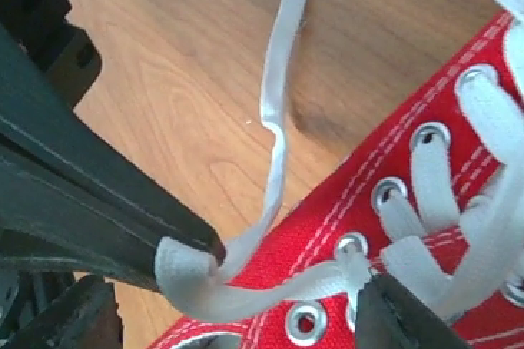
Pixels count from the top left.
How do I reposition the tool tip sideways and up or down so it's aimed at the shoe near (517,195) (meters)? Count right and down as positive.

(0.051, -0.013)

How far must the jaws travel forward to reach the level of the shoe near (517,195) (meters)?

0.015

